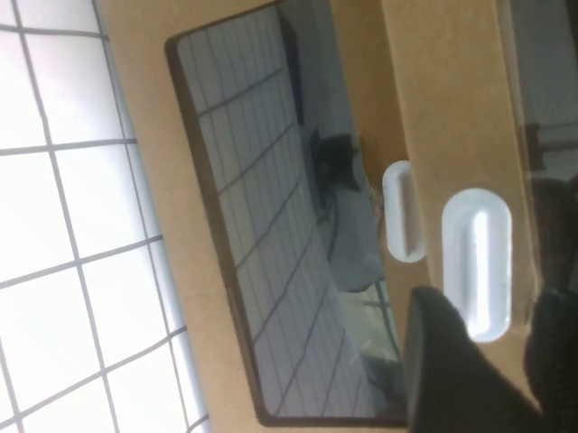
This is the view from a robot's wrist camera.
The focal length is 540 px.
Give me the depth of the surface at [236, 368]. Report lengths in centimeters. 26.7 centimeters
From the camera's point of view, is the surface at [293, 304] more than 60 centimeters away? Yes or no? no
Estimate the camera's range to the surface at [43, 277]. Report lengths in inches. 8.6 inches
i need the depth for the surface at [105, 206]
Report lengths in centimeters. 24.9 centimeters
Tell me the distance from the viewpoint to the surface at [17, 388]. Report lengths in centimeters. 20.3 centimeters
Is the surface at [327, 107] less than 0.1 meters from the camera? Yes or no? no
